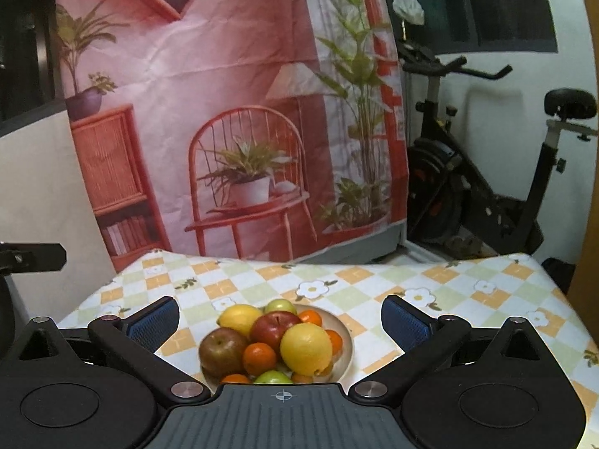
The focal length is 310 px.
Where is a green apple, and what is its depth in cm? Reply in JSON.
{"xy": [278, 305], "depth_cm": 42.8}
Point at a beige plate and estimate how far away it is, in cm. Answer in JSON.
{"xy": [332, 320], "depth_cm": 41.5}
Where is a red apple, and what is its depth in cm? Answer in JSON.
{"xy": [269, 327], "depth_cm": 36.4}
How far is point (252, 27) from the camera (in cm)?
88.3
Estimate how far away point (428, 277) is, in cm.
50.0
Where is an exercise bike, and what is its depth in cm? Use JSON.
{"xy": [451, 195], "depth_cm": 120.7}
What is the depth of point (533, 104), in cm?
91.1
